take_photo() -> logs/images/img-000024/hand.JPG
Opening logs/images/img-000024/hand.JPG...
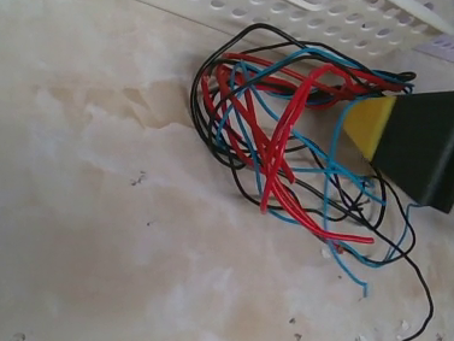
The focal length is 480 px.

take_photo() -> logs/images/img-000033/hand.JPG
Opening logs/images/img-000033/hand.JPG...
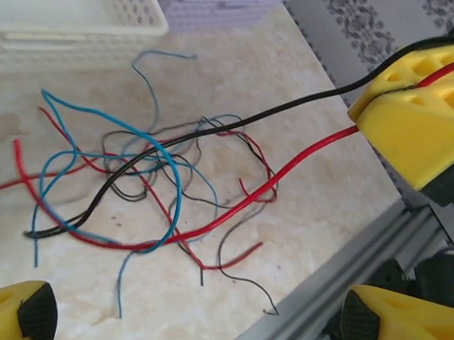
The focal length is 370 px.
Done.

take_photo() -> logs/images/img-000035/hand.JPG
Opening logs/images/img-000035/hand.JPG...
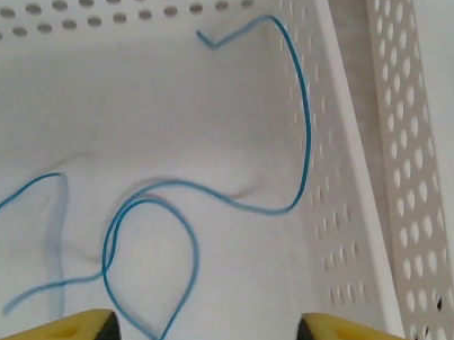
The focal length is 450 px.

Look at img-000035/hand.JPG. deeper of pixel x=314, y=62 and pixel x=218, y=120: pixel x=218, y=120
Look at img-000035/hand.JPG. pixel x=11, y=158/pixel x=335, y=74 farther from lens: pixel x=11, y=158
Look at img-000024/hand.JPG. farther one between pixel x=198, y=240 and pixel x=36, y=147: pixel x=198, y=240
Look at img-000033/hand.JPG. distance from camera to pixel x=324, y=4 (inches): 30.0
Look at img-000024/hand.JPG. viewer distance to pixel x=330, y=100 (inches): 12.0
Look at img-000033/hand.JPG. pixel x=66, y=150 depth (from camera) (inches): 13.4
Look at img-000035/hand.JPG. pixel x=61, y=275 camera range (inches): 9.0
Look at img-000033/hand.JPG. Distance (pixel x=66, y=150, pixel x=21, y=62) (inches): 3.6
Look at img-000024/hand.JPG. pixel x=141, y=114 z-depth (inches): 8.9
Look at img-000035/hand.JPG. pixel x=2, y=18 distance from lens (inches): 9.3
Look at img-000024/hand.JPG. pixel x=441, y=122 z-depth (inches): 9.1
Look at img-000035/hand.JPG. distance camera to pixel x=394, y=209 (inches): 8.5
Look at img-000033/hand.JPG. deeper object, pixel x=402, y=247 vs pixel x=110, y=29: pixel x=402, y=247
